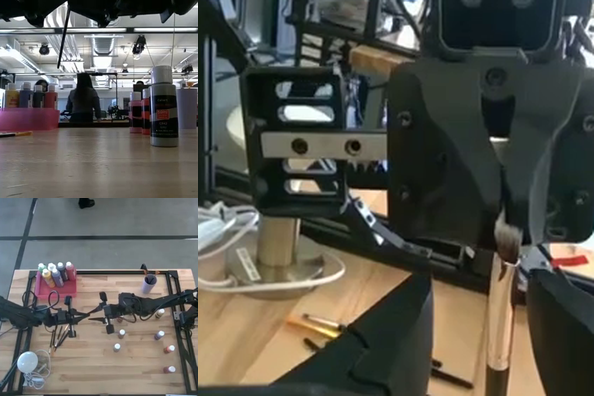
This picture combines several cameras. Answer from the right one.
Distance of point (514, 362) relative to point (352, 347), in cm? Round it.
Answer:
About 41 cm.
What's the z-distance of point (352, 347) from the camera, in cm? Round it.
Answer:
About 7 cm.
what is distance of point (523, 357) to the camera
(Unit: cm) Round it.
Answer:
About 44 cm.
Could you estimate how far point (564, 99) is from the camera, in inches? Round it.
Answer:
About 5 in.
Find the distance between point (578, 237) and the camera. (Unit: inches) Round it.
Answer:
About 6 in.
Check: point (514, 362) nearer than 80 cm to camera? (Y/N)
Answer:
Y.
